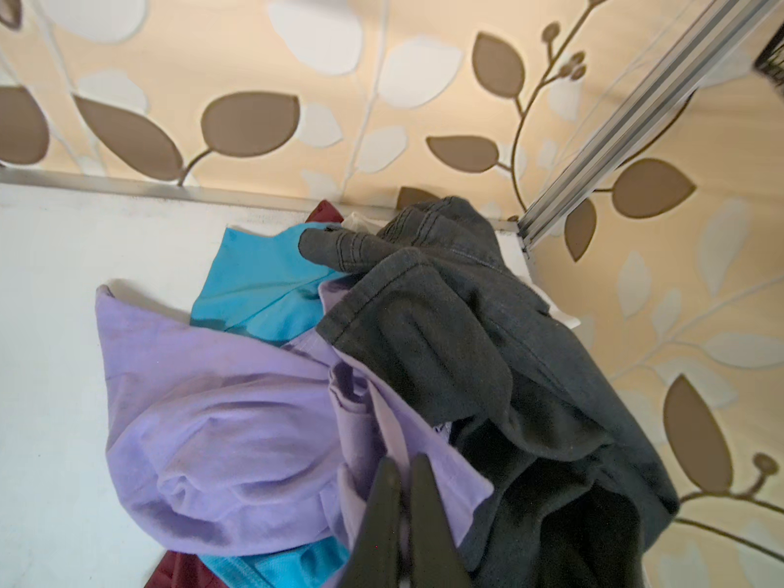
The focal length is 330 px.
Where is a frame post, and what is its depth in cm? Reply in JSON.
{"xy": [611, 137], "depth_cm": 41.1}
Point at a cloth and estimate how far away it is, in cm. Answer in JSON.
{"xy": [229, 432], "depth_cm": 22.5}
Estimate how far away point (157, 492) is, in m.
0.23
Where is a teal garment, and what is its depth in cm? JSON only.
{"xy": [259, 290], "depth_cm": 31.8}
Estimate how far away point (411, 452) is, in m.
0.10
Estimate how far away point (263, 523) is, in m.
0.22
